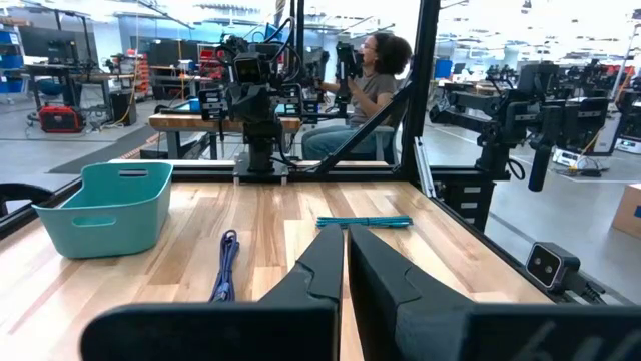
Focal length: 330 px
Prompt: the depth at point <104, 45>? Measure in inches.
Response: 168.2in

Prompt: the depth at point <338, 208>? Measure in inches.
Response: 24.4in

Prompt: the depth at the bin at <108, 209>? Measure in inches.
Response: 15.8in

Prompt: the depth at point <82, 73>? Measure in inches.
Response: 168.2in

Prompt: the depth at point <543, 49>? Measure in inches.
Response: 162.8in

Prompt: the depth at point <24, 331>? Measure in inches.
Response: 12.2in

